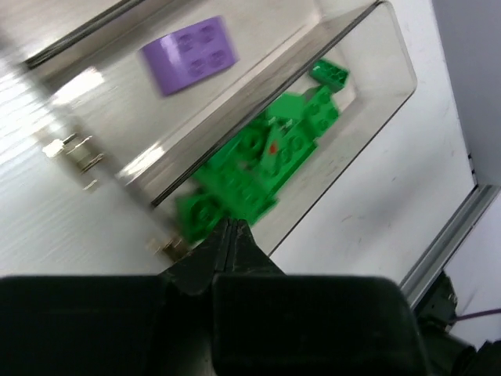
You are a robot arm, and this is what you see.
(1) Which direction, right or left in the image, do you nudge the green lego at [329, 74] to move it nearer the purple lego at [185, 56]?
Solution: left
(2) If the camera were level and pointing due north, would the green lego at [329, 74] be toward the east or west?
Solution: east
